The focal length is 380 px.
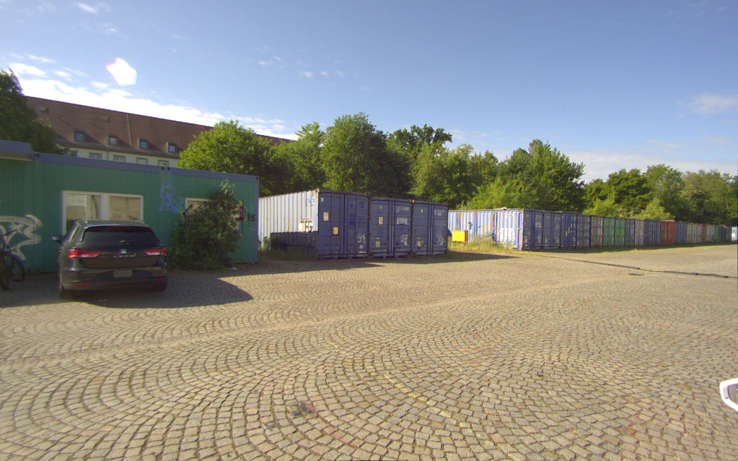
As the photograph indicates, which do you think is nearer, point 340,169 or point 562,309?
point 562,309

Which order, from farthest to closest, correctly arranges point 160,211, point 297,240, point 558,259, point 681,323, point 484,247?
point 484,247, point 558,259, point 297,240, point 160,211, point 681,323

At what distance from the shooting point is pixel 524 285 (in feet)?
33.0

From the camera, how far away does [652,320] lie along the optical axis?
20.4 feet

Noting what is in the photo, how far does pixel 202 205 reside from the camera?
1183cm

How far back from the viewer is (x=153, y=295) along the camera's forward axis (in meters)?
7.07

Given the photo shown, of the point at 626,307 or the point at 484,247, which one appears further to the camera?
the point at 484,247

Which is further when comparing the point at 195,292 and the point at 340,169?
the point at 340,169

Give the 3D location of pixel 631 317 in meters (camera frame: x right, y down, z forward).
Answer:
(4.32, 1.35, 6.30)

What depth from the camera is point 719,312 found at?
22.6 feet

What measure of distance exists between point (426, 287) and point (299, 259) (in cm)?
603

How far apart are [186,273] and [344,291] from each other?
170 inches

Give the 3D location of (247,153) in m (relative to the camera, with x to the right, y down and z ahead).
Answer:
(-10.14, -6.26, 30.84)

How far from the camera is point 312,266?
38.4 ft

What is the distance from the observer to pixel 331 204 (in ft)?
49.7

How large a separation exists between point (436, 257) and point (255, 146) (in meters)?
21.6

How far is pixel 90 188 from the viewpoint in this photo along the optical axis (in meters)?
10.5

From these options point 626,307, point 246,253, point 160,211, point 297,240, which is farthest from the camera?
point 297,240

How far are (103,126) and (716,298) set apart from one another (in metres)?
73.5

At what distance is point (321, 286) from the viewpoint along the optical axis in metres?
8.65

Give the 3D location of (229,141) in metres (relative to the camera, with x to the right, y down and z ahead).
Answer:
(-11.31, -7.02, 29.99)

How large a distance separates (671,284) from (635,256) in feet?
37.1

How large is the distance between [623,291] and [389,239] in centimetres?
952
